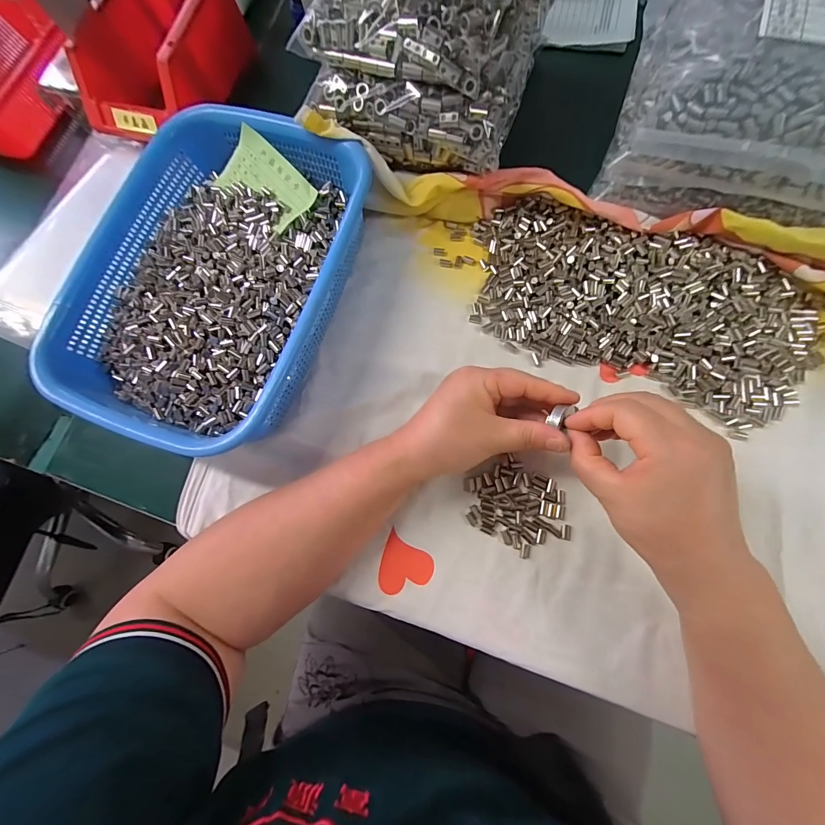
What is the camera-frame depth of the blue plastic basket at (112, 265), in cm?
31.0
